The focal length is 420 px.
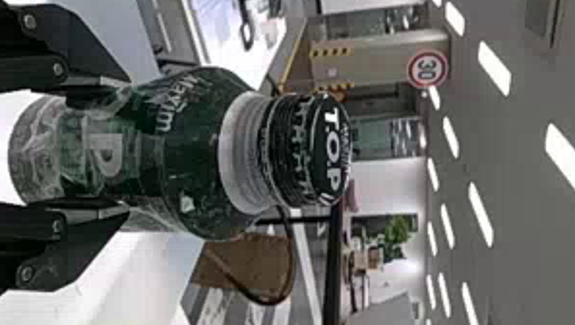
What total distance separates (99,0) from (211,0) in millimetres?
814

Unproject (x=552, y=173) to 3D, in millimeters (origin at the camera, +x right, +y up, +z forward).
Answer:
(2542, -102, 3919)

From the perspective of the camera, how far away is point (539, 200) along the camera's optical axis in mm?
4285

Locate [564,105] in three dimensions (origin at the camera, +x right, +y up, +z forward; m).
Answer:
(2.418, 0.500, 3.545)

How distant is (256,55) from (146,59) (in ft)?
3.942

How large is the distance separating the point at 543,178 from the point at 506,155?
1042 millimetres

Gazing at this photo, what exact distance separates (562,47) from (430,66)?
152.9cm

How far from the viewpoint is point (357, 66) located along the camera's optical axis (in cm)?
804.3

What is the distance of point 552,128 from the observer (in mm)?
3768

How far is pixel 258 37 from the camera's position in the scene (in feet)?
5.215

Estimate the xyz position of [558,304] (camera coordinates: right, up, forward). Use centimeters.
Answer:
(265.5, -139.6, 404.1)

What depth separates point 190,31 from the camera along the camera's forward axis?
1.013 metres

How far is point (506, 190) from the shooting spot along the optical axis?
17.200ft

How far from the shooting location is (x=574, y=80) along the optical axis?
3331mm

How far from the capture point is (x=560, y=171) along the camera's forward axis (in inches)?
147.27

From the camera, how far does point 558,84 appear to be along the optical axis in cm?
358.0
